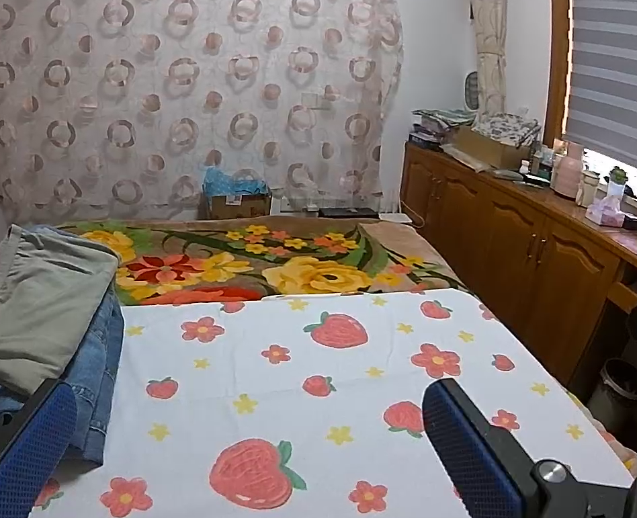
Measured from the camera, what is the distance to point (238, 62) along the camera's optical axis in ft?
6.406

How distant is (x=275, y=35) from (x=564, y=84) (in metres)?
1.511

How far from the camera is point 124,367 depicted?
42.2cm

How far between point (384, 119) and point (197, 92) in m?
1.040

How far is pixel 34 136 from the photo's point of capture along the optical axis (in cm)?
172.5

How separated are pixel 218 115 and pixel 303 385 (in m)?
1.887

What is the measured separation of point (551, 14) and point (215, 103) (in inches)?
72.78

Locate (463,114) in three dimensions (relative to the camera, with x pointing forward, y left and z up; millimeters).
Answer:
(2214, -861, 822)

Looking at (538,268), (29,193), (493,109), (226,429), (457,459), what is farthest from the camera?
(493,109)

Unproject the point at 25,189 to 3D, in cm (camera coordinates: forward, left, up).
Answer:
(181.6, 154.9, 39.6)

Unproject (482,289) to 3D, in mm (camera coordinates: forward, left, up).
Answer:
(1887, -786, -140)

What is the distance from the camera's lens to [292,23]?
1.942m

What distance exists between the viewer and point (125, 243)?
131.1 centimetres

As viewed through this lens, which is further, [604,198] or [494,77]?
[494,77]

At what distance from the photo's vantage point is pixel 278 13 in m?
1.900

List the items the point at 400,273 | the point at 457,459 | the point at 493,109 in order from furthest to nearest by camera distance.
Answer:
the point at 493,109
the point at 400,273
the point at 457,459

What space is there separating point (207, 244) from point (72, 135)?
1.129 metres

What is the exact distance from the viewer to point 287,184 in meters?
2.282

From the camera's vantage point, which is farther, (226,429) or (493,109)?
(493,109)

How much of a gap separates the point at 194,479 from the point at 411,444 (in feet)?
0.686

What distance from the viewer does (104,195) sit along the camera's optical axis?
78.55 inches

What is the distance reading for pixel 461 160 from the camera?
198.4 centimetres

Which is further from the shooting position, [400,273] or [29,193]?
[29,193]
